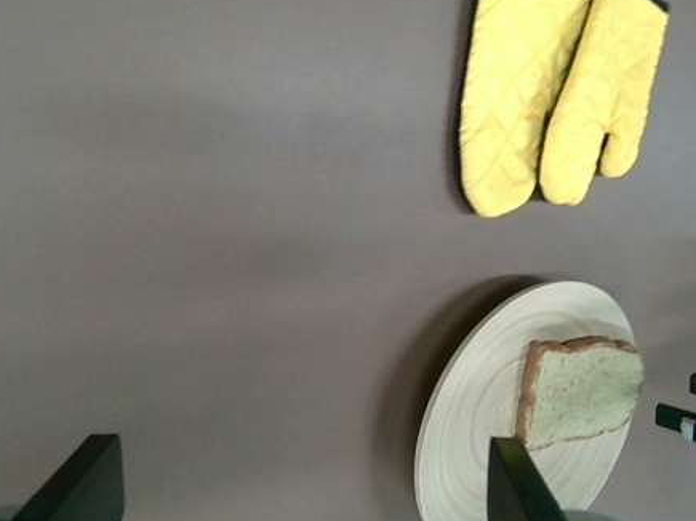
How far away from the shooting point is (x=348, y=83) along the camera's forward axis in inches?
18.49

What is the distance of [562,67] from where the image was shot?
0.56 m

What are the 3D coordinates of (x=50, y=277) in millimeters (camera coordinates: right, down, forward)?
(-188, 11, 390)

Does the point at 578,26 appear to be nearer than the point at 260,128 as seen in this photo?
No

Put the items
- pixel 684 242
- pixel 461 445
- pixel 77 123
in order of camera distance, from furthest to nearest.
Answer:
pixel 684 242 > pixel 461 445 > pixel 77 123

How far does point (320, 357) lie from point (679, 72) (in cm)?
51.5

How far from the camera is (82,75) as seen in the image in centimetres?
37.3

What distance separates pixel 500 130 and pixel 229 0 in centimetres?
25.6

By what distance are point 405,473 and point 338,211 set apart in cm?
27.3

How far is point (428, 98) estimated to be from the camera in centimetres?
51.1

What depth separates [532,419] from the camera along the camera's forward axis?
2.096 feet

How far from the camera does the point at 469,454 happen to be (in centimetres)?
62.0

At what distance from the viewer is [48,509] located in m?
0.12

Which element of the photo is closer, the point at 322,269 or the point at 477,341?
the point at 322,269

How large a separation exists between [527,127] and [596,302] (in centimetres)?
21.7

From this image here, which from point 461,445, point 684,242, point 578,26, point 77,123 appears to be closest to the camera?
point 77,123

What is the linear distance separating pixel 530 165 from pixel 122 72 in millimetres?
361

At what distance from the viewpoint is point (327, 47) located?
0.45 metres

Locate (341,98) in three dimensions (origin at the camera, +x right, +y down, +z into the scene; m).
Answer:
(-0.005, -0.124, 0.470)

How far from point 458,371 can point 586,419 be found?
20.8 centimetres

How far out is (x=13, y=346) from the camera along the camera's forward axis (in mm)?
387

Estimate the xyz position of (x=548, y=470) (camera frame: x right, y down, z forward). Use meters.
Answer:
(0.227, 0.239, 0.712)

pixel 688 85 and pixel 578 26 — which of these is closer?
pixel 578 26
